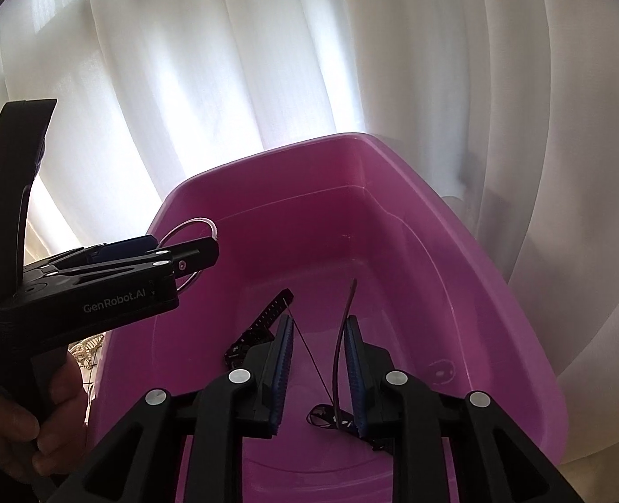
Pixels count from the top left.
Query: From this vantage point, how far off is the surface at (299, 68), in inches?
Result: 11.0in.
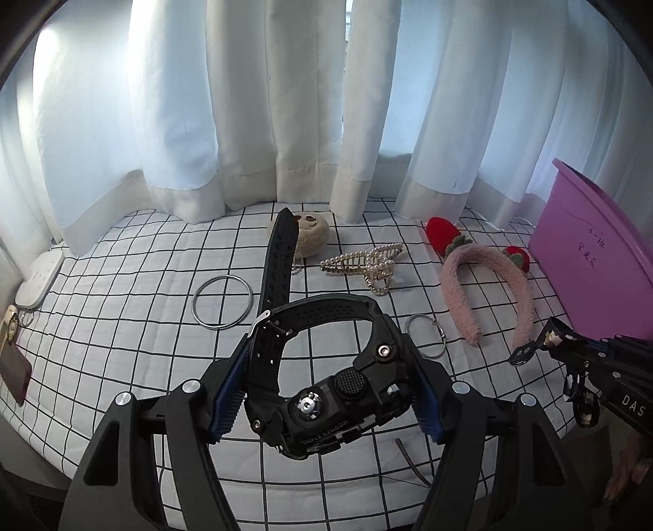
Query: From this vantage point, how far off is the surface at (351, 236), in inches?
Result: 13.9in.
